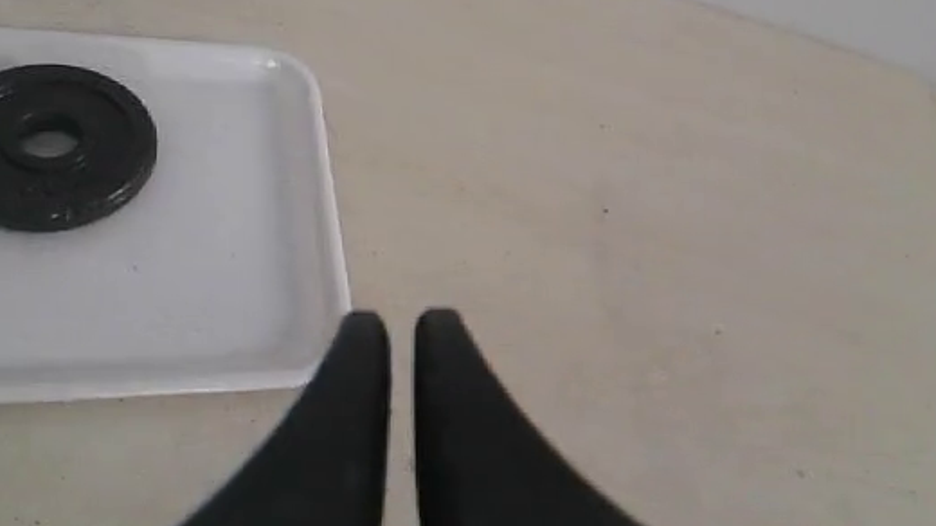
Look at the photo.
Question: Euclidean distance, fingertips → the black plate @ (44, 145)? (Unit: centimetres) Number only.
Answer: 33

Question: Side offset from my fingertips to the tray @ (234, 280)? (Unit: centimetres) Number only. Use signs: + is right.
Answer: -7

Question: How far ahead of the fingertips is the tray @ (234, 280), measured along the gripper's pointing direction? (Unit: centimetres) Number only.
Answer: 24

